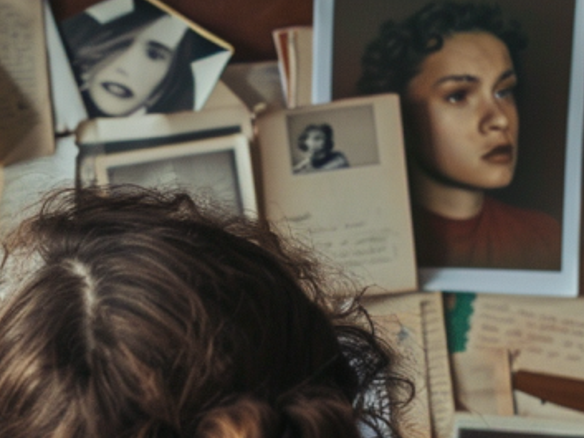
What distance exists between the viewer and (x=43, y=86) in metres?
0.97

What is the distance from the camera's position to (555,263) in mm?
978

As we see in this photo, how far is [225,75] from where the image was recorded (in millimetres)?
990

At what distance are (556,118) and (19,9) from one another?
1.54 ft

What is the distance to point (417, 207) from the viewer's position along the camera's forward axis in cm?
98

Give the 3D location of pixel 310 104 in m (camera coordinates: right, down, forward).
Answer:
(0.01, -0.10, 0.98)

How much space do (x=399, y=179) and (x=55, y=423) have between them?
52 centimetres

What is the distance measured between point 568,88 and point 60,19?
439 millimetres

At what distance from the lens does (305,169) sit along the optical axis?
97cm

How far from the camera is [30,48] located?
98 cm

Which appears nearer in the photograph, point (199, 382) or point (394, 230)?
point (199, 382)

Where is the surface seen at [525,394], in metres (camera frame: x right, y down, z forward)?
(0.19, 0.14, 0.95)

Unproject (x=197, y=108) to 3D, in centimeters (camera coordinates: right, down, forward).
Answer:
(-8, -9, 98)

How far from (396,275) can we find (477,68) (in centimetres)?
19

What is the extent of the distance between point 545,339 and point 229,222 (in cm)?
36

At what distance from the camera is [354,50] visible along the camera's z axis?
99cm

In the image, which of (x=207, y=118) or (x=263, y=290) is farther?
(x=207, y=118)

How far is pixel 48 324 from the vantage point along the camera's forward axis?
1.72 feet

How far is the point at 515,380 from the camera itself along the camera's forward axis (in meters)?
0.95

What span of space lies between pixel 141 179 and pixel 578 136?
14.5 inches

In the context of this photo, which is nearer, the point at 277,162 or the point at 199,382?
the point at 199,382
